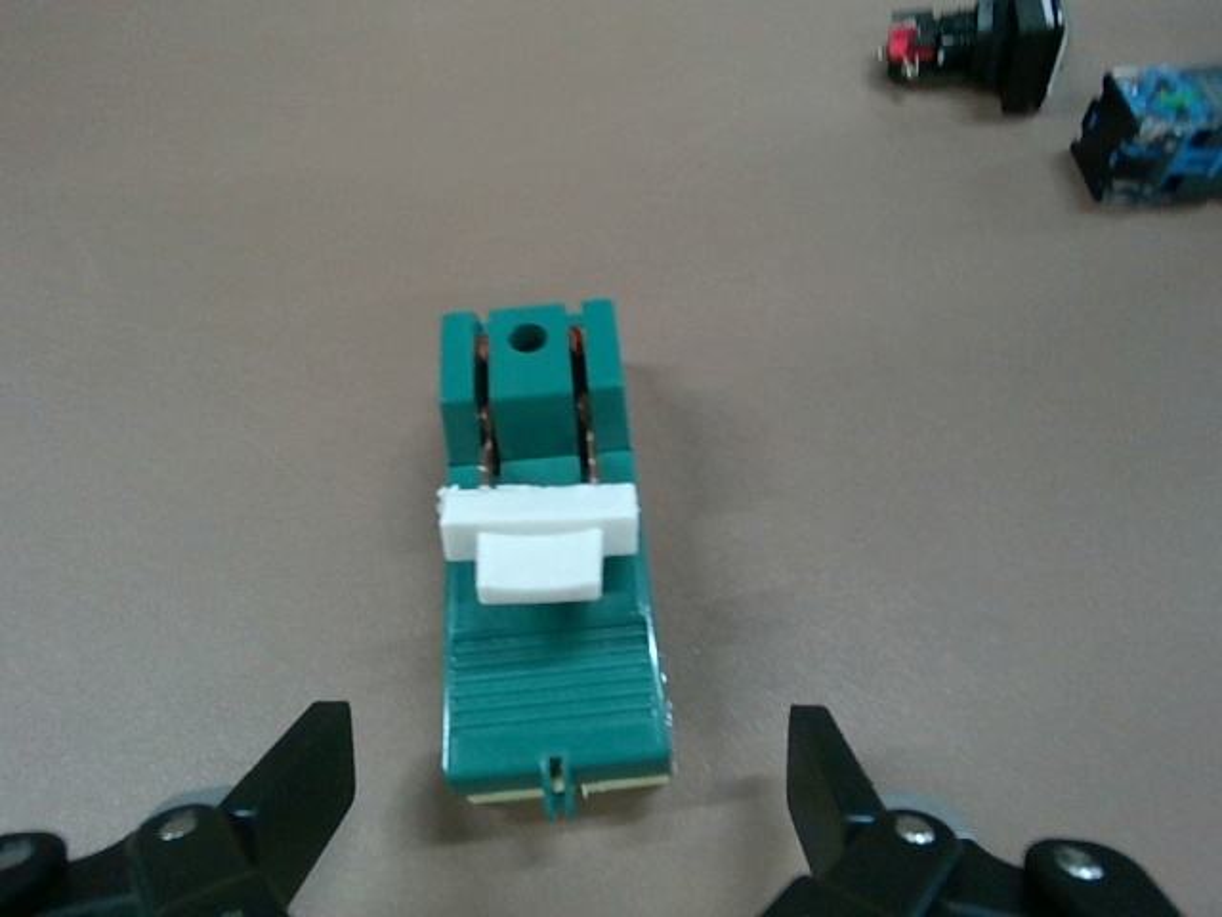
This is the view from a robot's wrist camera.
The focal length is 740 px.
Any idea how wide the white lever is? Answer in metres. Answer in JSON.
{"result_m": 0.022}

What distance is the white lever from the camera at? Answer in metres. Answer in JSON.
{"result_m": 0.138}

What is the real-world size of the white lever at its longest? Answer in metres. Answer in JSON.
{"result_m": 0.037}

